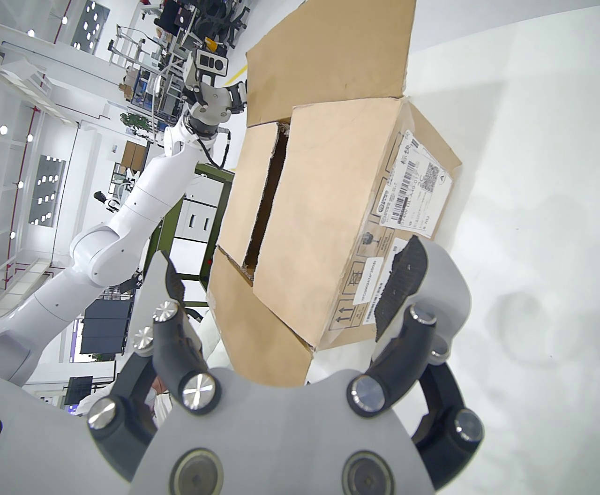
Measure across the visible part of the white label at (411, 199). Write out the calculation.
Real size ≈ 8.0 cm
Endpoints: (399, 228), (431, 154)
Size in pixels = √((431 − 399)² + (228 − 154)²) = 81 px
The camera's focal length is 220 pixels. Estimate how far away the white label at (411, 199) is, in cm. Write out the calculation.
Distance from the camera = focal length × real size / size in pixels = 220 × 8.0 / 81 = 21.7 cm
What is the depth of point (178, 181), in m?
0.482
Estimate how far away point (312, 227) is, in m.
0.226
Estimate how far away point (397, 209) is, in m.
0.209
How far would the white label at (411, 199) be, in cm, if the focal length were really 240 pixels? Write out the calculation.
Distance from the camera = focal length × real size / size in pixels = 240 × 8.0 / 81 = 23.7 cm
